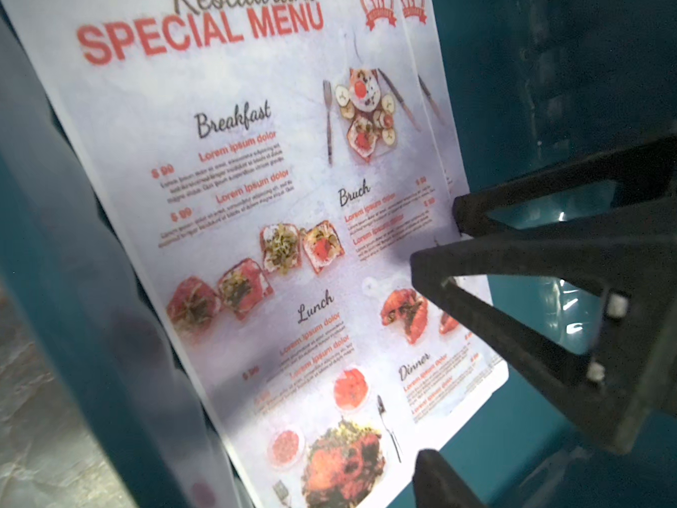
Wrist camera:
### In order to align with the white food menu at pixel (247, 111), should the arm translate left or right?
left

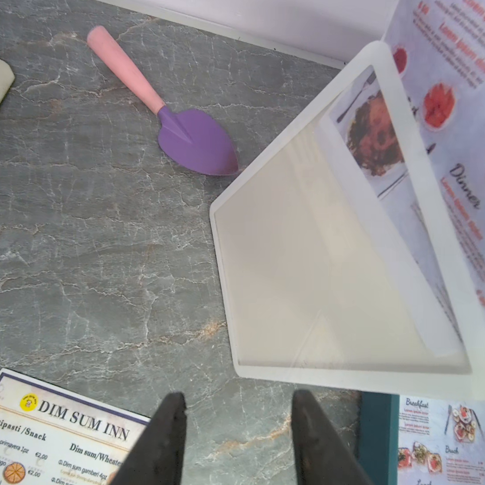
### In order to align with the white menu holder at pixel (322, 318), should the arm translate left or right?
right

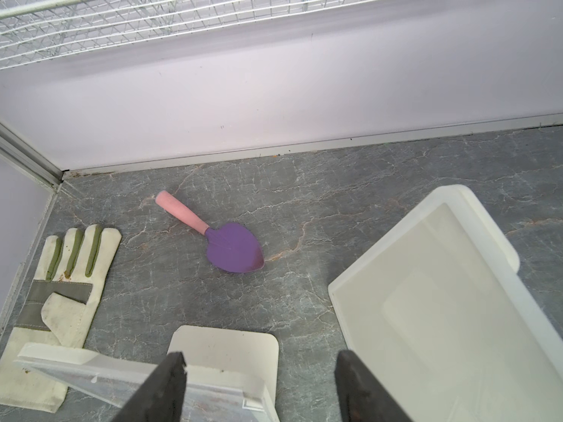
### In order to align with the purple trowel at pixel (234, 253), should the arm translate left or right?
left

